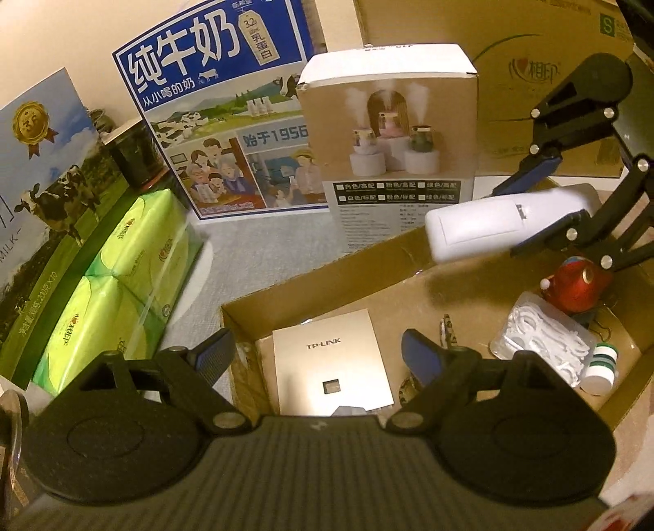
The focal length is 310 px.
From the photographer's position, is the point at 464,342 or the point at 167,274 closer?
the point at 464,342

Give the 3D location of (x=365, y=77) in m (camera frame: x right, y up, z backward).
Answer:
(0.031, 0.123, -0.179)

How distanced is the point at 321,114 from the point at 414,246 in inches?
5.06

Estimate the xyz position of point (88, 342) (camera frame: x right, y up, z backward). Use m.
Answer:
(-0.197, -0.071, -0.199)

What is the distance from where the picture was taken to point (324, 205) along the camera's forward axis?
37.1 cm

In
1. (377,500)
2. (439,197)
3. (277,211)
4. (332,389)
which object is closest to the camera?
(377,500)

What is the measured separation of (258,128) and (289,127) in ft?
0.113

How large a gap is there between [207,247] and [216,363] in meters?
0.286

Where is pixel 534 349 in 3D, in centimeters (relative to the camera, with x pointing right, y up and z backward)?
(16.0, -6.7, -17.6)

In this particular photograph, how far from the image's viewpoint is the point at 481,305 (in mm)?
238

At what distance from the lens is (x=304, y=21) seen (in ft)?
0.689

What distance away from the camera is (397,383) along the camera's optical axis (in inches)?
8.45

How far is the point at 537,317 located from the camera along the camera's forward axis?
0.188 meters

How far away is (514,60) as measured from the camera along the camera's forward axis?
0.744ft

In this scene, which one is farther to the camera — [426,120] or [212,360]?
[426,120]

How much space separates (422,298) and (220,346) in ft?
0.622

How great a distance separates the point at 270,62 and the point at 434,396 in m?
0.290

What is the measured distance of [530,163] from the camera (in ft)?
0.507

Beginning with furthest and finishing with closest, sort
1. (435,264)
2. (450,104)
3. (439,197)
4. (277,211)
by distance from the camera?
(277,211), (435,264), (439,197), (450,104)

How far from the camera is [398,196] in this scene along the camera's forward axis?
0.817 ft

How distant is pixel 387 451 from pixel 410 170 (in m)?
0.214

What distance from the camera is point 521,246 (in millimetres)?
158
